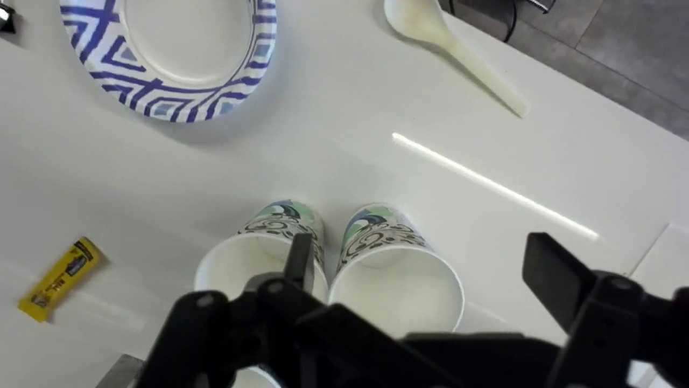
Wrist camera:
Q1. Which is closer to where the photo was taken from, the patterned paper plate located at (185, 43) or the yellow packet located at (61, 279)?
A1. The patterned paper plate located at (185, 43) and the yellow packet located at (61, 279) differ in depth, and the closer of them is the patterned paper plate.

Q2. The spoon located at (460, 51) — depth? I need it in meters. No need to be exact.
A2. Measured from the camera, the spoon located at (460, 51) is 0.30 m away.

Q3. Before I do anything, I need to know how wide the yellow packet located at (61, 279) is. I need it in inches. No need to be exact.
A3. The true width of the yellow packet located at (61, 279) is 1 in.

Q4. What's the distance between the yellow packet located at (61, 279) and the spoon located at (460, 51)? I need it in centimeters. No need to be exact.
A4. The distance from the yellow packet located at (61, 279) to the spoon located at (460, 51) is 41 cm.

